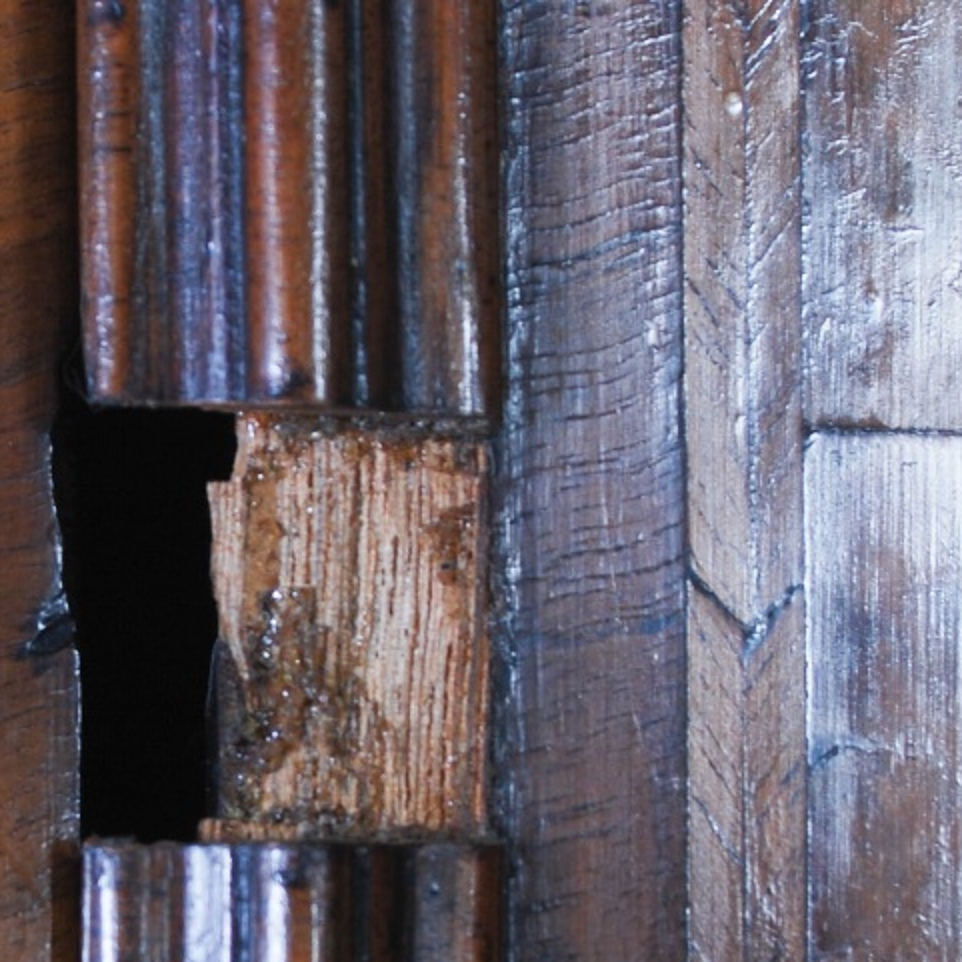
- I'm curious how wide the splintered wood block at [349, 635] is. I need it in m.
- 0.02m.
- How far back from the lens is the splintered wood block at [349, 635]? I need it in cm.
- 20cm.
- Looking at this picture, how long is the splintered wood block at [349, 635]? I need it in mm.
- 32mm.
